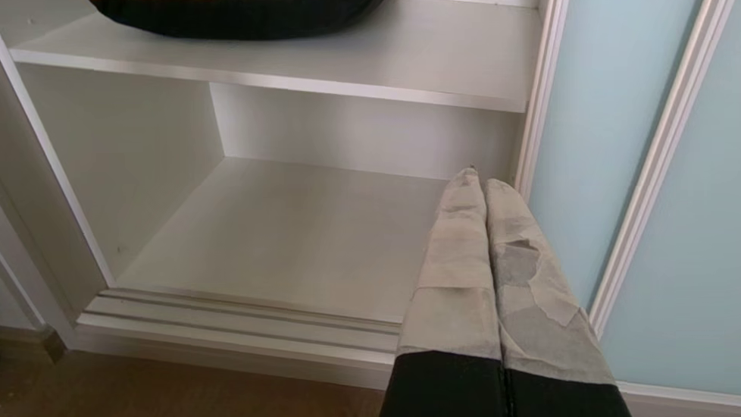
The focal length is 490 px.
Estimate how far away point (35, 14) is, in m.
0.72
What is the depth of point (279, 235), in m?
1.12
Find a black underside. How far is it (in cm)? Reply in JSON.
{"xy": [249, 17], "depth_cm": 70.4}
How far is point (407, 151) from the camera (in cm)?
129.1
